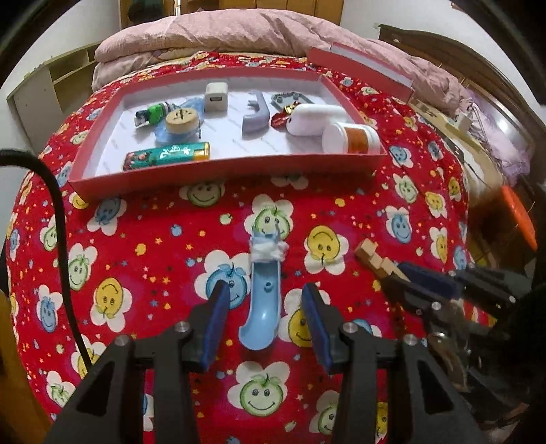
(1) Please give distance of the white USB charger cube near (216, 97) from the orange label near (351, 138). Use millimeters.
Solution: The distance is about 144mm.
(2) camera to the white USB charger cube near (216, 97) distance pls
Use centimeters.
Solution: That's 18.4cm.
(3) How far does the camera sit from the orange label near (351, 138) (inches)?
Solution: Its depth is about 5.9in.
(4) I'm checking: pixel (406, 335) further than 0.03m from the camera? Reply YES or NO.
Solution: YES
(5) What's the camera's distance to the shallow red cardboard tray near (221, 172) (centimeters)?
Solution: Roughly 14.7cm.
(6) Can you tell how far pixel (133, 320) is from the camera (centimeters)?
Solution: Looks like 11.0cm.
